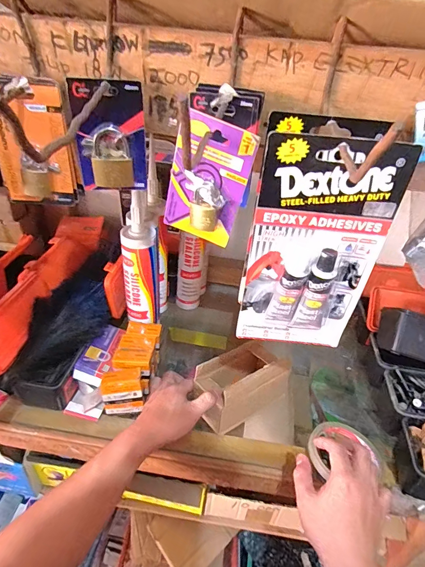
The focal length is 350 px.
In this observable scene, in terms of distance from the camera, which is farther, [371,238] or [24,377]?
[24,377]

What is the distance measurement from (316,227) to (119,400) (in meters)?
0.348

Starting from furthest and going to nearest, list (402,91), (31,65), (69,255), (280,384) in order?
(69,255), (280,384), (31,65), (402,91)

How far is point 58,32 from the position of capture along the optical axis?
283 mm

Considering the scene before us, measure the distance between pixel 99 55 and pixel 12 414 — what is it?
1.488 ft

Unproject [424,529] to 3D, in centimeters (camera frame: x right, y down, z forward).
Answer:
(32.6, 37.9, 53.3)

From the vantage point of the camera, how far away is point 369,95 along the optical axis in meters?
0.276

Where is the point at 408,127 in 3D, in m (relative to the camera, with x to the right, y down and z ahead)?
(0.160, -0.128, 0.284)

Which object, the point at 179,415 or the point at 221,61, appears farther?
the point at 179,415

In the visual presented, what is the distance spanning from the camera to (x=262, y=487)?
0.451m

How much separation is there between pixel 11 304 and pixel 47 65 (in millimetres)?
303

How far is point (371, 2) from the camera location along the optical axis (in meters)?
0.223

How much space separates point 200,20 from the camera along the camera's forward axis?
274 mm

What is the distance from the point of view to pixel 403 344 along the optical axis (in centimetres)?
50.0

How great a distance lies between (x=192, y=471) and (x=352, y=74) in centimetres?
46.6

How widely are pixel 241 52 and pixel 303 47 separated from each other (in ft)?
0.153

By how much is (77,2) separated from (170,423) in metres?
0.419

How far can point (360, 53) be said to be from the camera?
10.14 inches

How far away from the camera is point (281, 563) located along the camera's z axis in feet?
2.110

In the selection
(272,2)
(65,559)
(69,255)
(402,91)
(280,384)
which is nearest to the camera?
(272,2)

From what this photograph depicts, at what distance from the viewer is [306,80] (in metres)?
0.276

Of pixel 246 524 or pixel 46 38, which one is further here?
pixel 246 524

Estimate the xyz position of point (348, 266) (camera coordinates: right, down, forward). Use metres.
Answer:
(0.106, -0.013, 0.270)
